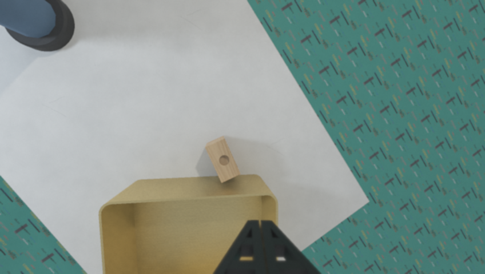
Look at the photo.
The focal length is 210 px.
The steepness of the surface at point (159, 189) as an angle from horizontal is 90 deg.
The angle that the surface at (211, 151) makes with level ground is 0 deg.
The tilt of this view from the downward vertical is 8 deg.
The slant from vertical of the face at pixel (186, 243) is 90 deg.
